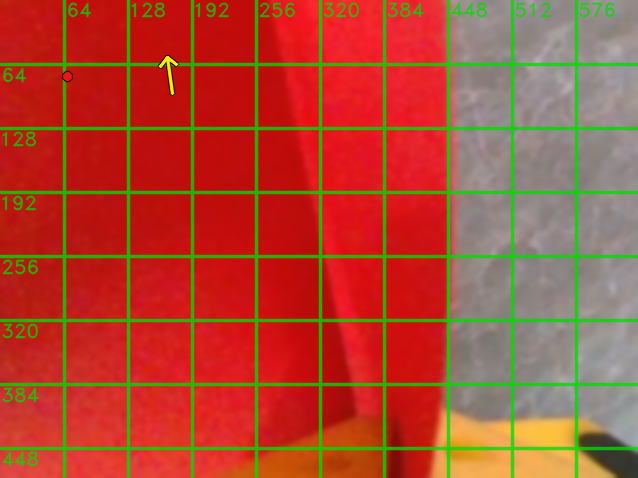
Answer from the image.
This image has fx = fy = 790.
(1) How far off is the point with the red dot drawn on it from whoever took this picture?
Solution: 0.098 m.
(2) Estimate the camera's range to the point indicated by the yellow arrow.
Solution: 0.104 m.
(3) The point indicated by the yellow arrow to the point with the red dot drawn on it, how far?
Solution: 0.013 m.
